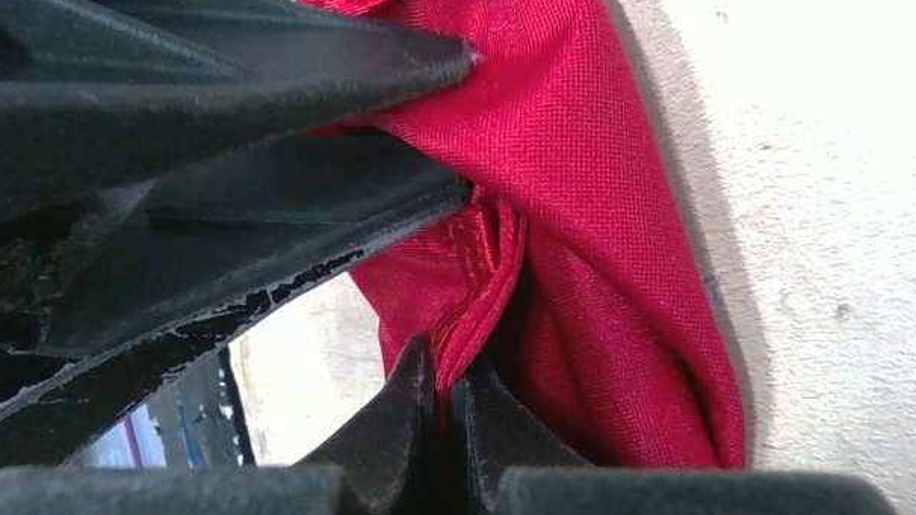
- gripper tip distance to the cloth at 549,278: 4.5 cm
